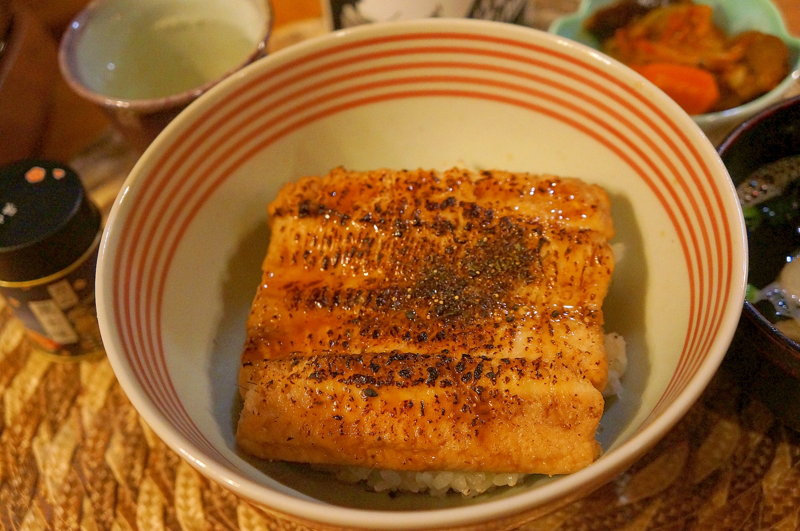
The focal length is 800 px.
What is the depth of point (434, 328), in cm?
19.2
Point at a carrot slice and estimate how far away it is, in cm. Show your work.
Location: (683, 84)
Opposite edges: (633, 66), (716, 100)
Apparent size = √((716 - 633)² + (100 - 66)²) = 90 px
Real size ≈ 3.0 cm
Depth = focal length · real size / apparent size = 800 · 3.0 / 90 = 26.7 cm
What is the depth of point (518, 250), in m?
0.200
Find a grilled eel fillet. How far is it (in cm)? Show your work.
Location: (429, 322)
Opposite edges: (243, 354), (605, 293)
Apparent size = √((605 - 243)² + (354 - 293)²) = 367 px
Real size ≈ 8.8 cm
Depth = focal length · real size / apparent size = 800 · 8.8 / 367 = 19.2 cm
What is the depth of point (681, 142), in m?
0.193
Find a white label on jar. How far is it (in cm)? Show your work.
Location: (53, 321)
Opposite edges: (34, 300), (73, 342)
Apparent size = √((73 - 34)² + (342 - 300)²) = 57 px
Real size ≈ 1.6 cm
Depth = focal length · real size / apparent size = 800 · 1.6 / 57 = 22.5 cm
